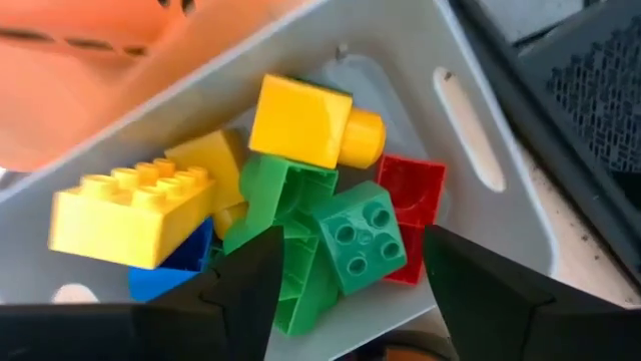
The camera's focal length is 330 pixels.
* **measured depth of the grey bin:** 16.3 centimetres
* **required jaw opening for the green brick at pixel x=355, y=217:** 3.1 centimetres
